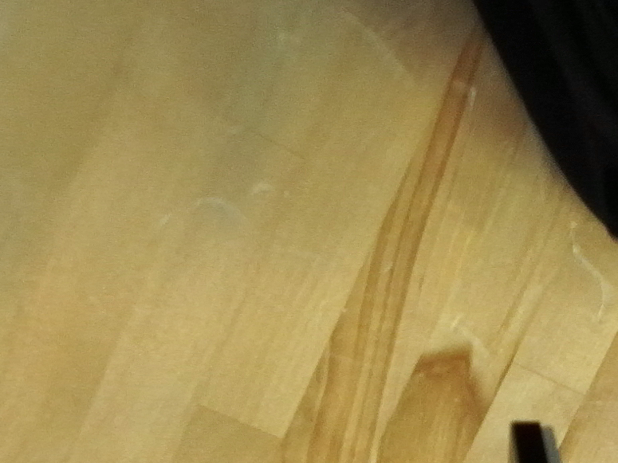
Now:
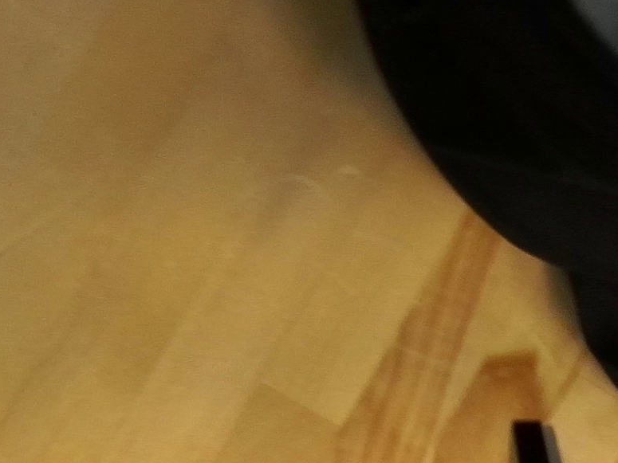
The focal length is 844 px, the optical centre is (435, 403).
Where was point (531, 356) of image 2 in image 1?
[465, 350]
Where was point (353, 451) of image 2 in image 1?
[298, 460]
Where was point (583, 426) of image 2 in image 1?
[523, 412]
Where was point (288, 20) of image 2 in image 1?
[180, 43]
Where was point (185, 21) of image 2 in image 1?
[76, 56]
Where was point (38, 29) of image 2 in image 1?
out of view
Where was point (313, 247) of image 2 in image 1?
[234, 267]
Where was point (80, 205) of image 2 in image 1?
out of view
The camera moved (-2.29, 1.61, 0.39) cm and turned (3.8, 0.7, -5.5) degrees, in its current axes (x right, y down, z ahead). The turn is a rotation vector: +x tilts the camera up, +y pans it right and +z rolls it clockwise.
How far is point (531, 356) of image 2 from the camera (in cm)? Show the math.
In image 1: (465, 350)
Lens distortion: small
Without the rotation = (465, 350) rotated by (-3.8, -0.7, 5.5) degrees = (457, 409)
Shift in x = 457 − 531 = -74 px
Pixels from centre = 457 − 435 = 22 px
Depth = (focal length × move right − pixels from centre × move ahead) / shift = (844 × (-2.29) − 22 × 0.39) / (-74) = (-1932.76 − 8.58) / (-74) = -1941.34 / (-74) = 26.2 cm
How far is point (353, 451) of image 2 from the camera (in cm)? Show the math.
In image 1: (298, 460)
Lens distortion: small
Without the rotation = (298, 460) rotated by (-3.8, -0.7, 5.5) degrees = (279, 503)
Shift in x = 279 − 353 = -74 px
Pixels from centre = 279 − 435 = -156 px
Depth = (focal length × move right − pixels from centre × move ahead) / shift = (844 × (-2.29) − (-156) × 0.39) / (-74) = (-1932.76 − (-60.84)) / (-74) = -1871.92 / (-74) = 25.3 cm
